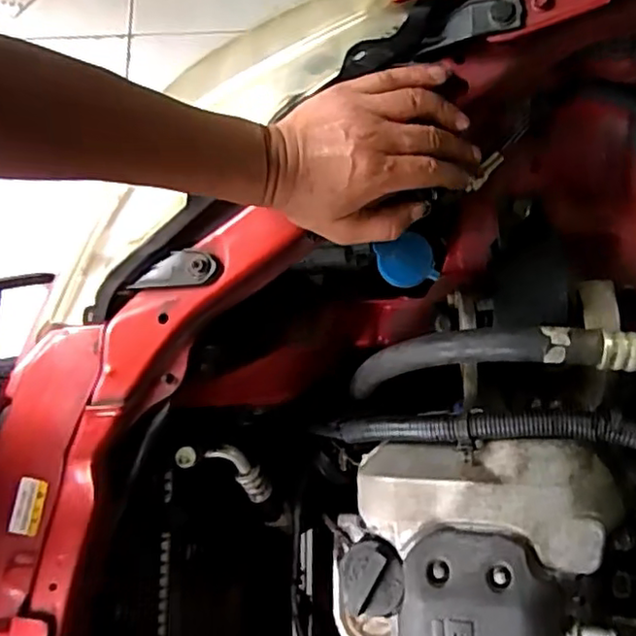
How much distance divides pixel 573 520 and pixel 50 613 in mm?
385

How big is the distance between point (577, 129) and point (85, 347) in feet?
1.52

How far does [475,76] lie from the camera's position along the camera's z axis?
425 mm

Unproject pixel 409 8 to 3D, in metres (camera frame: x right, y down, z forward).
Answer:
(0.064, -0.218, 0.414)

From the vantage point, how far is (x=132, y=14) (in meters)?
1.40

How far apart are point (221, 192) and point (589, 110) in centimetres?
33.3

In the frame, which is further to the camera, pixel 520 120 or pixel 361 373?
pixel 361 373

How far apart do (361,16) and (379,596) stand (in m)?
0.43

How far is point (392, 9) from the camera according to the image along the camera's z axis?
420mm

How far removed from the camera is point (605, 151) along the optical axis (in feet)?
1.69

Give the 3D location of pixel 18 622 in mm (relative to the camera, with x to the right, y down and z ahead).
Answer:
(-220, 227, 537)

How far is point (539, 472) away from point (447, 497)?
0.233 ft

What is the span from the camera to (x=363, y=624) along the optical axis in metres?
0.58

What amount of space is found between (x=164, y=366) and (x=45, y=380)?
0.12 m

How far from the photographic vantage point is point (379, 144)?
40.9cm

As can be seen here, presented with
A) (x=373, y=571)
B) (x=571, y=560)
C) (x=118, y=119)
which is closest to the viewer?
(x=118, y=119)

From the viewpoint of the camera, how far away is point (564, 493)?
43.4 centimetres

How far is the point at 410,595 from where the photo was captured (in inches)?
18.43

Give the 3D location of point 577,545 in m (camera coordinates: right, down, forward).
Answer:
(0.181, 0.157, 0.427)

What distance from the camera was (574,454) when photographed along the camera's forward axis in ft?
1.44

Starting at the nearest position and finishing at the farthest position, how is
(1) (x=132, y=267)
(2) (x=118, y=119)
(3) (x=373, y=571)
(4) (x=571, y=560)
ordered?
(2) (x=118, y=119) < (4) (x=571, y=560) < (3) (x=373, y=571) < (1) (x=132, y=267)

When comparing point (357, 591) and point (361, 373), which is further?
point (361, 373)
